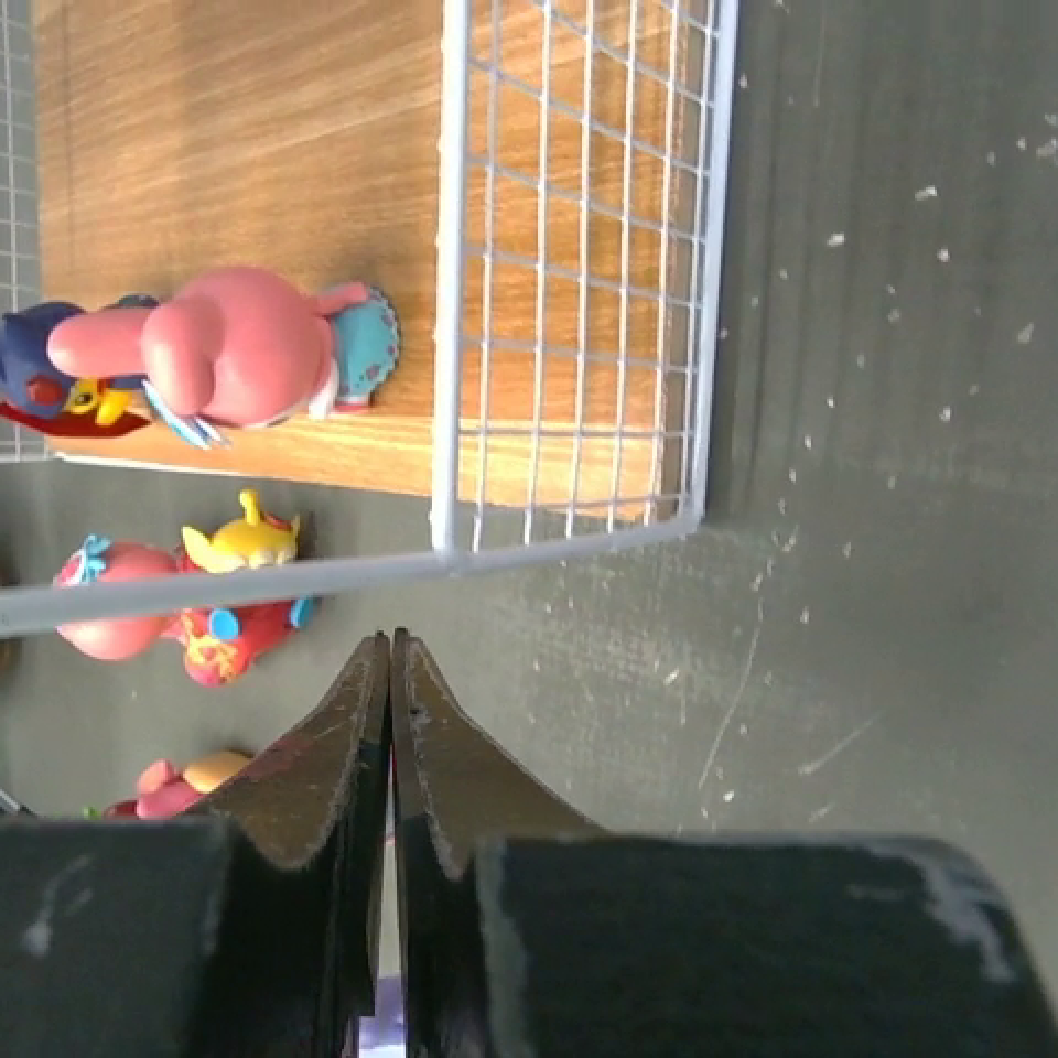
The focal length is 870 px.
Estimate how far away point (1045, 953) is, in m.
0.148
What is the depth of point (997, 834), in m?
0.151
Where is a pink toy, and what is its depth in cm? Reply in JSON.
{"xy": [245, 351], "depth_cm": 19.1}
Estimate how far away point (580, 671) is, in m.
0.210
